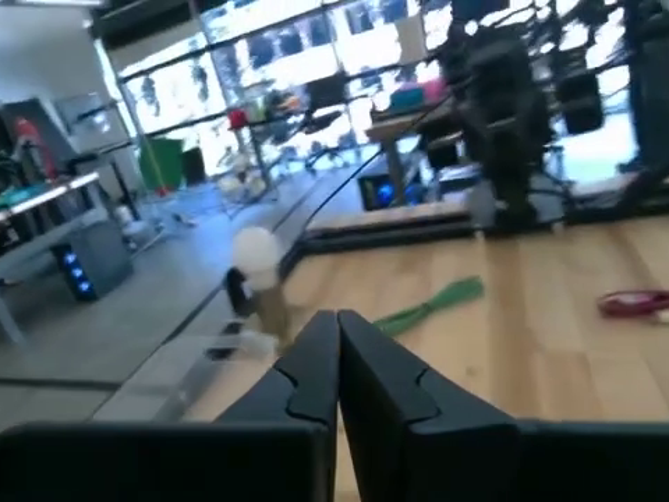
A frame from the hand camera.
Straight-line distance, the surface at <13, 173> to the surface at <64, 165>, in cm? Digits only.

46.4

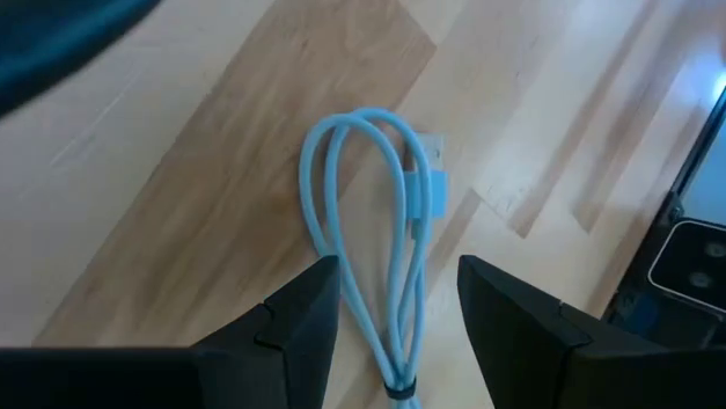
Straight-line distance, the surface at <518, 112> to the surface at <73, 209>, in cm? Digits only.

14.4

